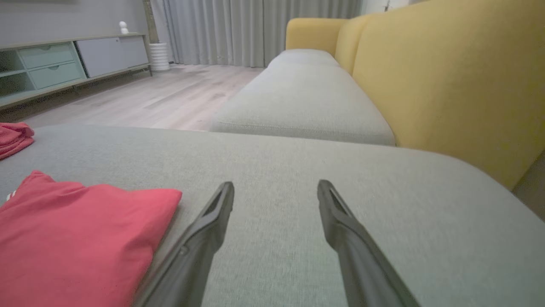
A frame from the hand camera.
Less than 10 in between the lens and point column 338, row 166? No
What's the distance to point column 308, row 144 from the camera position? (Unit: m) 0.410 m
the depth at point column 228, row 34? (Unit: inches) 130.5 in
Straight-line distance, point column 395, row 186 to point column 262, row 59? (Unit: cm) 365.3 cm
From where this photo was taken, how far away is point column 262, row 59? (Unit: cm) 343.4 cm
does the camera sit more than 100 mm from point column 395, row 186 Yes
